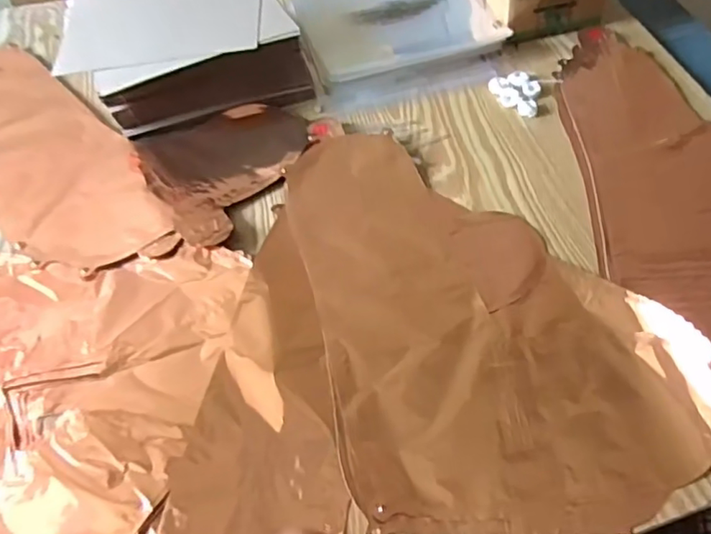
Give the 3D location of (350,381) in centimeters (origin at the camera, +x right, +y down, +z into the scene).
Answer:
(-0.1, 8.6, 42.4)

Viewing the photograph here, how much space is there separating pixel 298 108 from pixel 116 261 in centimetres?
24.0

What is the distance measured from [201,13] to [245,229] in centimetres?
26.9

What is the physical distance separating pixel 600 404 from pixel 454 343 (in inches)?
4.60

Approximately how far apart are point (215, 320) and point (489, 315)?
22.0 centimetres

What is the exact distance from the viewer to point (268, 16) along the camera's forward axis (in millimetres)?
607

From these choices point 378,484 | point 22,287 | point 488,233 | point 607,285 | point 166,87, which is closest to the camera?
point 378,484

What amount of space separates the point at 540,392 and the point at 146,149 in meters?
0.46

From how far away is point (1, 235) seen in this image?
1.910 ft

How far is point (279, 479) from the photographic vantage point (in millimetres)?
391

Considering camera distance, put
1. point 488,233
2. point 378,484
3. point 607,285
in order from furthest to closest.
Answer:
point 488,233 → point 607,285 → point 378,484

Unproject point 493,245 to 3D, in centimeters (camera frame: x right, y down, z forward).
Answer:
(12.3, -1.9, 47.4)

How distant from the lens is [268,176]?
1.845ft

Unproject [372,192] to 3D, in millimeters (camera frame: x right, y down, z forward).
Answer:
(20, -71, 535)

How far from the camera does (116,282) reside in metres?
0.52

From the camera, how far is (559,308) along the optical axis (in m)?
0.42

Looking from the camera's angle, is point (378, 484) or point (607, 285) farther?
point (607, 285)

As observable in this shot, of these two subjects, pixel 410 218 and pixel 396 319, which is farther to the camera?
pixel 410 218

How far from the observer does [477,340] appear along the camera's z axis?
0.42 meters

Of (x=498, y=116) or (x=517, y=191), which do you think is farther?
(x=498, y=116)

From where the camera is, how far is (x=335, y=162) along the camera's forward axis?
1.834 ft

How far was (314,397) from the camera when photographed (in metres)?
0.42

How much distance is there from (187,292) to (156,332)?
4.0 cm
